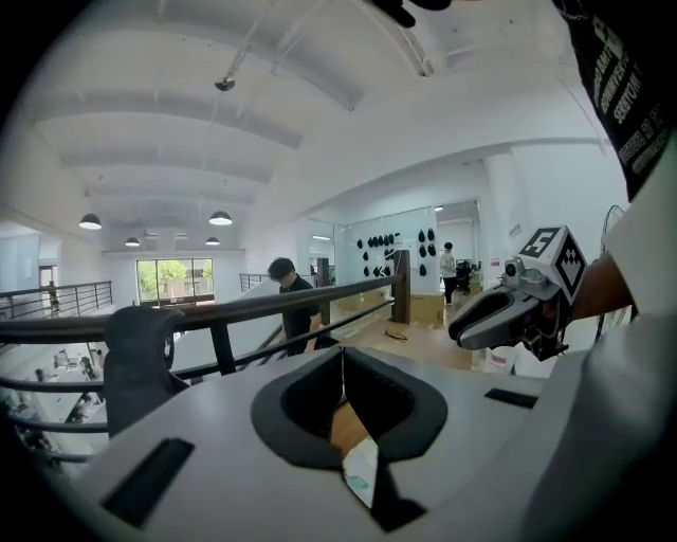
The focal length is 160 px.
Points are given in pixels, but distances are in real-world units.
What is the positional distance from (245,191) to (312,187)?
115.50 inches

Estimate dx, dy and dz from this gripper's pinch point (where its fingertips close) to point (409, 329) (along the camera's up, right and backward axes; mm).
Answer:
(-304, 409, -764)

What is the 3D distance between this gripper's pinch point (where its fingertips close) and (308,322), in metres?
1.440

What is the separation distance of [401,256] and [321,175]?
1855 millimetres

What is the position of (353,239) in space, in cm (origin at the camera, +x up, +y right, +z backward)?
(84.8, 40.0, -445.1)

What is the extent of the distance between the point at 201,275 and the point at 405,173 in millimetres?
6707

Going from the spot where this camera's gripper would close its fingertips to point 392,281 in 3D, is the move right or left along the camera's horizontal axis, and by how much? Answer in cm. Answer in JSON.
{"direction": "right", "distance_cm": 48.1}

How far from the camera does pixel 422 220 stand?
10.381 ft

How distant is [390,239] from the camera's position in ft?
12.161

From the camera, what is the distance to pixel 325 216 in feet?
12.626

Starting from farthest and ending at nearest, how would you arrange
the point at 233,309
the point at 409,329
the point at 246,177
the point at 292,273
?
1. the point at 246,177
2. the point at 292,273
3. the point at 409,329
4. the point at 233,309

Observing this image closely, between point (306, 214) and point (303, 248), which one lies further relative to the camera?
point (303, 248)

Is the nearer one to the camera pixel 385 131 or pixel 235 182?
pixel 385 131

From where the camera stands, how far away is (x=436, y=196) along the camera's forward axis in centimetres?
273.5

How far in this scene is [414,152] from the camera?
4.466 ft

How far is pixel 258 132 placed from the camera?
2.161 metres

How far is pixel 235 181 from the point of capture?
11.377 ft

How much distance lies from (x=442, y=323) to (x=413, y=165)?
8.820 ft

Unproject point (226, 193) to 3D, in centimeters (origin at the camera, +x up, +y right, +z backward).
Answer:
(229.4, -337.1, -394.2)

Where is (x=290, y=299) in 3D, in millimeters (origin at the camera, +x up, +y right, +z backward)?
(-125, -210, -661)

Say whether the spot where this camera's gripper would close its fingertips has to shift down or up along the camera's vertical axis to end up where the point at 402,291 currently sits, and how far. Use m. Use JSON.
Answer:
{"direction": "down", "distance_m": 0.179}

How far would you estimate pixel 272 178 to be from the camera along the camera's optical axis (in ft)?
12.151

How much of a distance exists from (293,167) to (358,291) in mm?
3206

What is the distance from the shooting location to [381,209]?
3.689 m

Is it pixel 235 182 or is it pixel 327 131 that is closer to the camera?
pixel 327 131

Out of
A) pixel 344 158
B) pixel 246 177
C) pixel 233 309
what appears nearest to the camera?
pixel 233 309

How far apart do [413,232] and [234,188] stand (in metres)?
4.887
